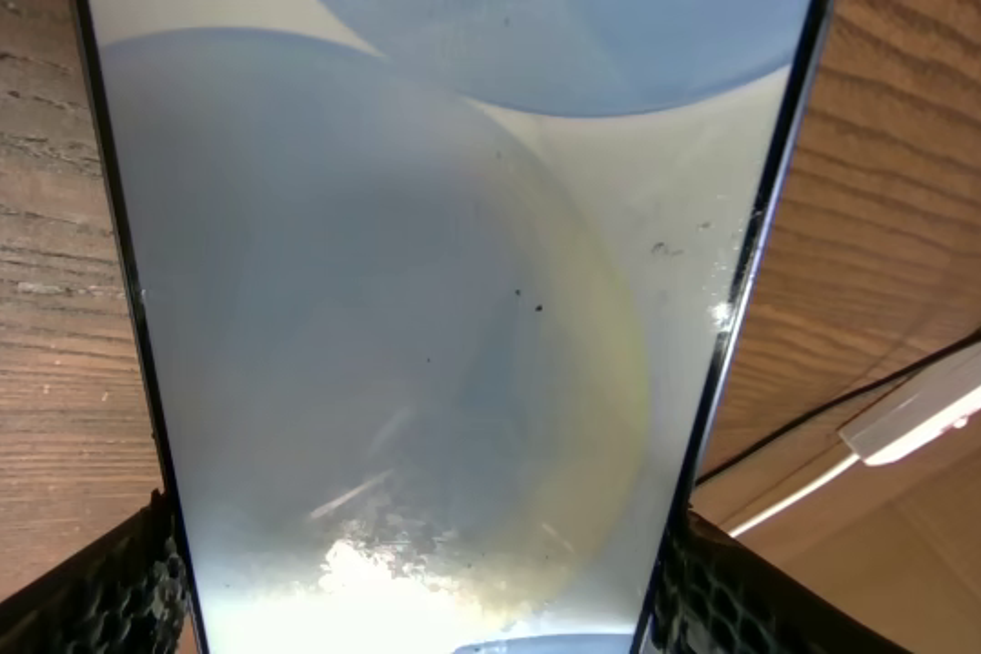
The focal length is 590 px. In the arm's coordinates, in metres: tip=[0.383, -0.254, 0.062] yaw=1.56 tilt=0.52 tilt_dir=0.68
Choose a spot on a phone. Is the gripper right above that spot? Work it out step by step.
Phone: pixel (444, 188)
Spot straight below the gripper: (421, 537)
Gap right in the picture ~ 0.009 m
Gap up in the picture ~ 0.053 m
Picture right, in the arm's axes = (cos(yaw), sin(yaw)) = (cos(1.56), sin(1.56)) = (0.011, 1.000)
Picture up, in the arm's axes = (-sin(yaw), cos(yaw)) = (-1.000, 0.011)
Move = gap right * picture right + gap up * picture up = 0.009 * (0.011, 1.000) + 0.053 * (-1.000, 0.011) = (-0.053, 0.010) m
Goal = tip + move = (0.383, -0.254) + (-0.053, 0.010) = (0.330, -0.244) m
Distance to move = sqrt((-0.053)**2 + 0.010**2) = 0.054 m
Lined up (within 0.02 m)? 0.054 >= 0.02, so no
